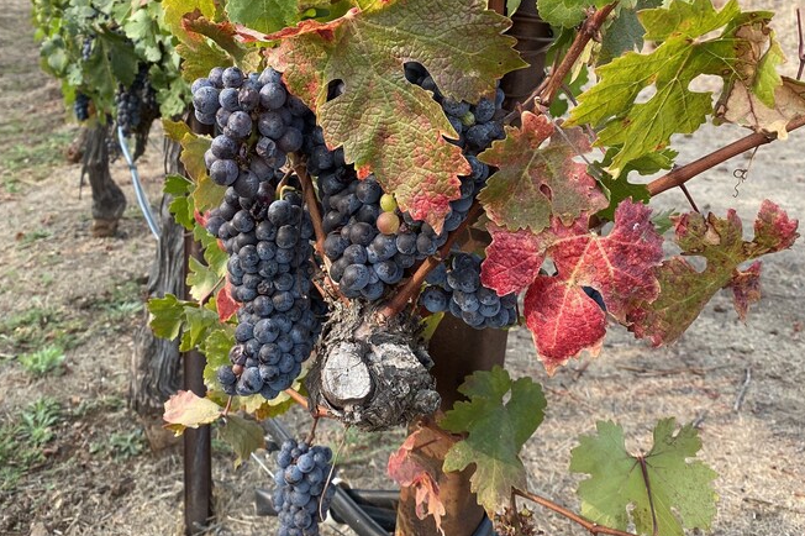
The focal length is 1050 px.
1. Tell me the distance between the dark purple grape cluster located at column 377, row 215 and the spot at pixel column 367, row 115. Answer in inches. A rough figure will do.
4
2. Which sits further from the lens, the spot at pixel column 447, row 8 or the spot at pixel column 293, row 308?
spot at pixel column 293, row 308
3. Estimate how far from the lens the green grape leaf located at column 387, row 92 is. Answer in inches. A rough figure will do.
23
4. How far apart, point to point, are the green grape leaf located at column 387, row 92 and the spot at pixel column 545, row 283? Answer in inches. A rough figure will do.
6
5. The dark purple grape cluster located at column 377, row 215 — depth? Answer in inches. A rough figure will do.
26
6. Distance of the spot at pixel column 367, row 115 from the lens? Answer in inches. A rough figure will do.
23
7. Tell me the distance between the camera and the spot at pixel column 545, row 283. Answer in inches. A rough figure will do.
25
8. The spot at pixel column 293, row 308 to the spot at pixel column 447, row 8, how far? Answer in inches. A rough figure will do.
10
